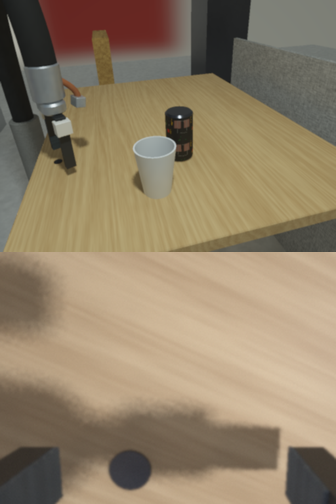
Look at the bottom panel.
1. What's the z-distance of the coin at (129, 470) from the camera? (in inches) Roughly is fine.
6
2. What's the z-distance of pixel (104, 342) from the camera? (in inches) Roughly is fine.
6
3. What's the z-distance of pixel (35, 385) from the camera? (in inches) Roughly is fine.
6
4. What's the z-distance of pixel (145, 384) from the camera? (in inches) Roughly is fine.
6
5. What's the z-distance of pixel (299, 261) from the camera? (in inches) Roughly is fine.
5
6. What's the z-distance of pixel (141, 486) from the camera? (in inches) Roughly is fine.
6
